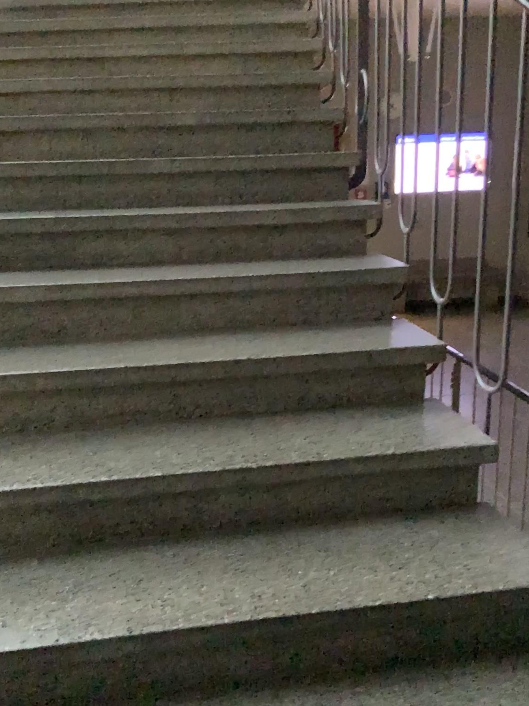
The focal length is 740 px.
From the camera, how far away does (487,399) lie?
3460 mm

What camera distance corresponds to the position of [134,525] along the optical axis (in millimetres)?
1551

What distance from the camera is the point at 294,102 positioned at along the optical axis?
115 inches

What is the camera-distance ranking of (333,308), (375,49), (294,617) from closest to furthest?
(294,617), (333,308), (375,49)

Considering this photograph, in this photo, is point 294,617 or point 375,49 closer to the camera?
point 294,617

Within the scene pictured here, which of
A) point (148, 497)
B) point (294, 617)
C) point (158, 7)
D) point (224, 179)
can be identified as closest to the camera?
point (294, 617)

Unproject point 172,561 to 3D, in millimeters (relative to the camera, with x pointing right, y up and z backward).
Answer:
(-185, -418, -1476)

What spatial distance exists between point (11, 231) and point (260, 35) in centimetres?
168

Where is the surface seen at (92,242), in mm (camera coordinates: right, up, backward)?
(-529, 338, -2275)

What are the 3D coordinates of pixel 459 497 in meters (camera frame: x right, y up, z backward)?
(0.44, -0.32, -1.66)

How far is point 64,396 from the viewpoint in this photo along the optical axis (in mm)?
1772

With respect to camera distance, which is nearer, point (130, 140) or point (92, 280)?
point (92, 280)

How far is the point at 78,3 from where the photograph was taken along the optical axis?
3.74 metres

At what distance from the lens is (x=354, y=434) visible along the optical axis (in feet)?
5.57

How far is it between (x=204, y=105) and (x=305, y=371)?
4.87 ft

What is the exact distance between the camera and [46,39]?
3434 mm

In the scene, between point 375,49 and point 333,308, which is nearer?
point 333,308

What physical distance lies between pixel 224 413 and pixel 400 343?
1.62 ft

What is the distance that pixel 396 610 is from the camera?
1.35 m

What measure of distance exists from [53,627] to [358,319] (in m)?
1.22

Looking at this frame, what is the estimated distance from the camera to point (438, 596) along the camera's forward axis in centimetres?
133

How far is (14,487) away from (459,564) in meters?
0.89

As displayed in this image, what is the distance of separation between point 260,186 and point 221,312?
0.77 meters
